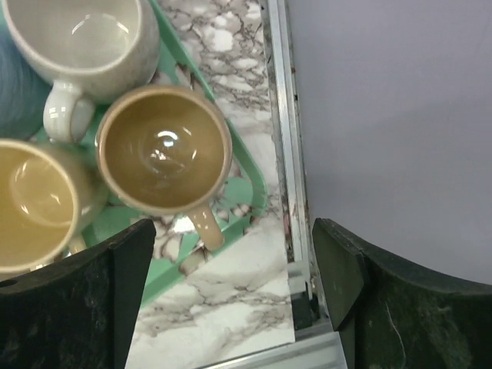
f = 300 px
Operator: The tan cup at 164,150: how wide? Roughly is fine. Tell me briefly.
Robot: Maybe 90 millimetres.
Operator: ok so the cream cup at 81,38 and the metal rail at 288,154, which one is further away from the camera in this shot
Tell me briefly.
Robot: The metal rail is further.
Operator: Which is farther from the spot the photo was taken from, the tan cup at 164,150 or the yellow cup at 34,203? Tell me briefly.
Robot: The tan cup, by depth.
